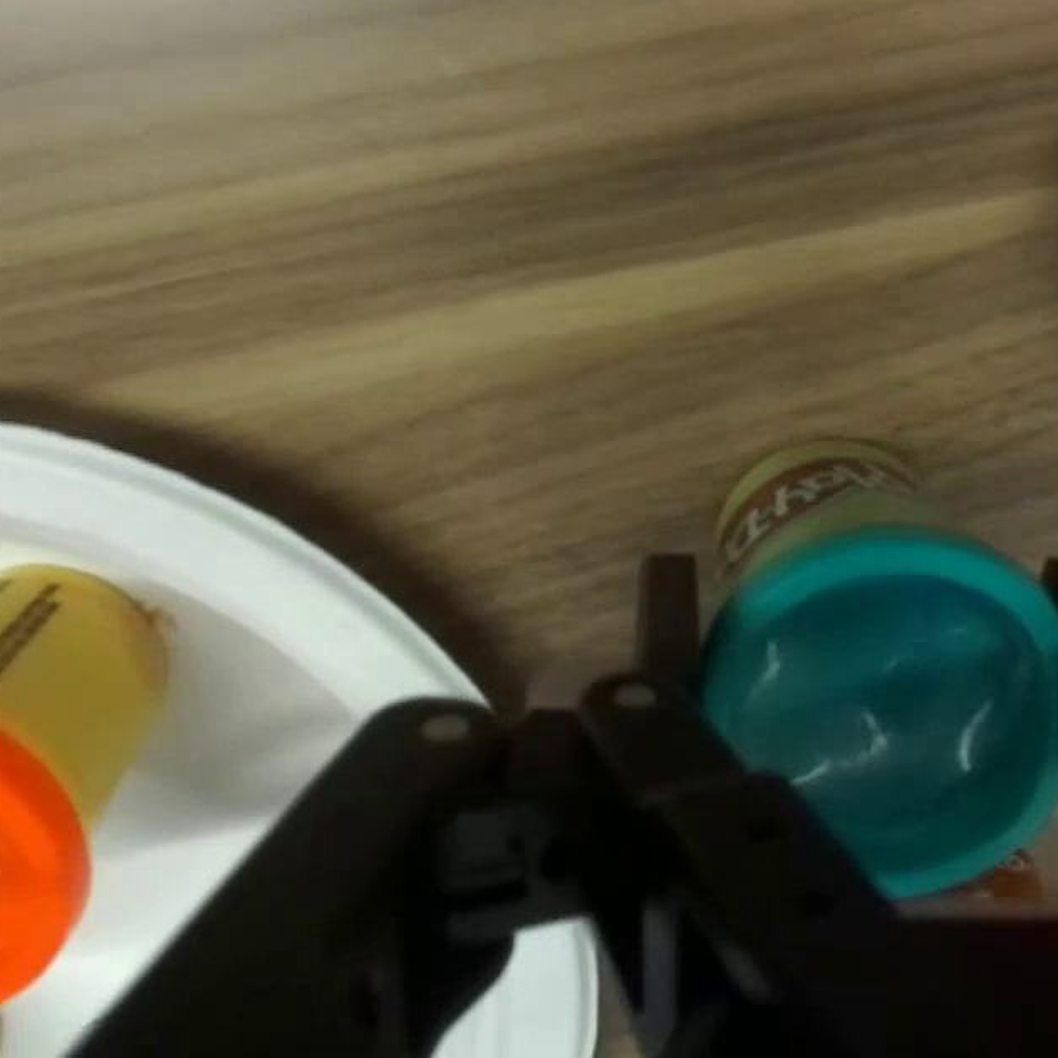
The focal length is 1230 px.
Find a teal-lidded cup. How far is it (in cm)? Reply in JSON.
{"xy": [891, 700], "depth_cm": 15.9}
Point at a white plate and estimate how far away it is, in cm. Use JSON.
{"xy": [260, 606], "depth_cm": 19.3}
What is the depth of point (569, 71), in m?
0.18
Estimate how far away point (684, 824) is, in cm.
9.6
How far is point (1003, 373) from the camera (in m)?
0.20
